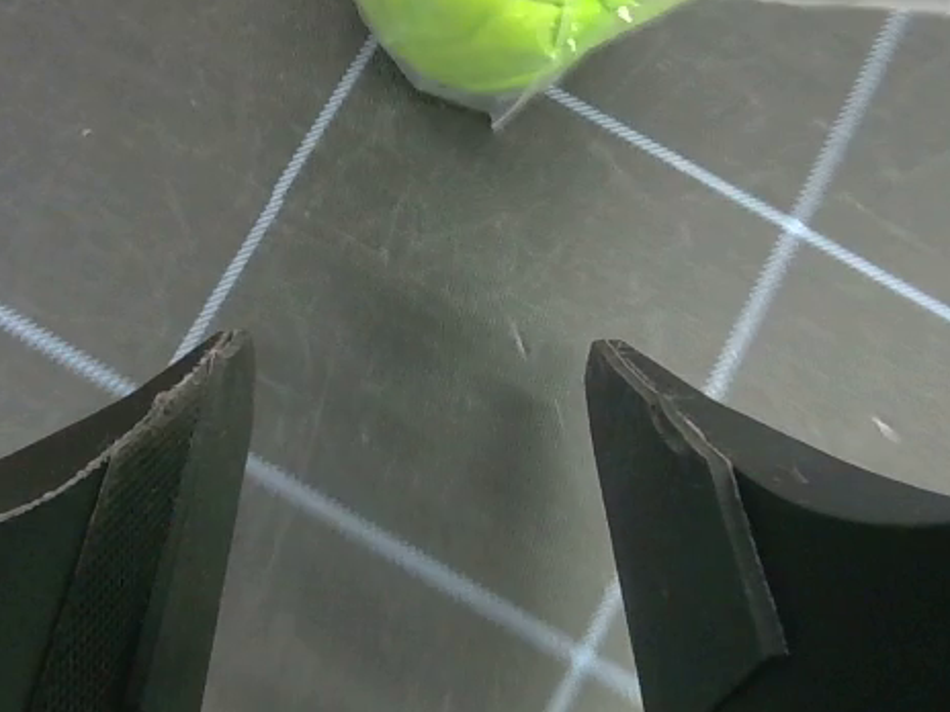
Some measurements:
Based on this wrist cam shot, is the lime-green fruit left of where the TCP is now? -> no
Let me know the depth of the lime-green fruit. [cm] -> 13.7 cm or so.
